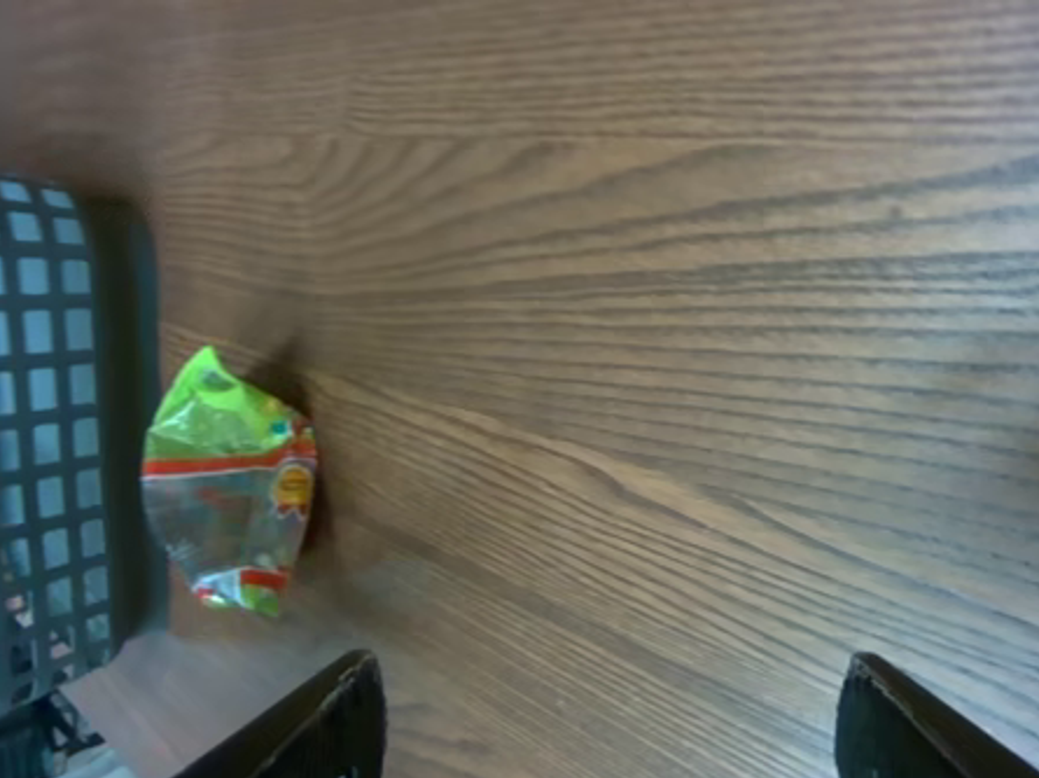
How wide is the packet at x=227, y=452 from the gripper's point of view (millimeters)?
93 mm or so.
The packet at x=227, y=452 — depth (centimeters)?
About 41.0 cm from the camera.
